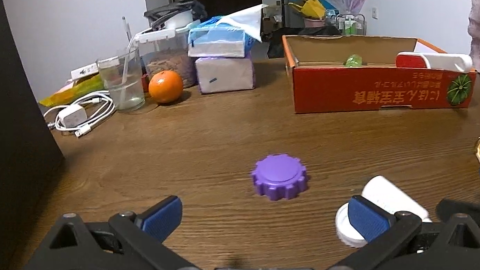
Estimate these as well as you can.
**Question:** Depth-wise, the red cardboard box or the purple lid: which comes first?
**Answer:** The purple lid.

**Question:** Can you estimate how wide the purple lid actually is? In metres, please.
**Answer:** 0.053 m.

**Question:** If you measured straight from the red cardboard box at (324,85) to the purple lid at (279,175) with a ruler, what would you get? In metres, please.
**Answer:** 0.164 m.

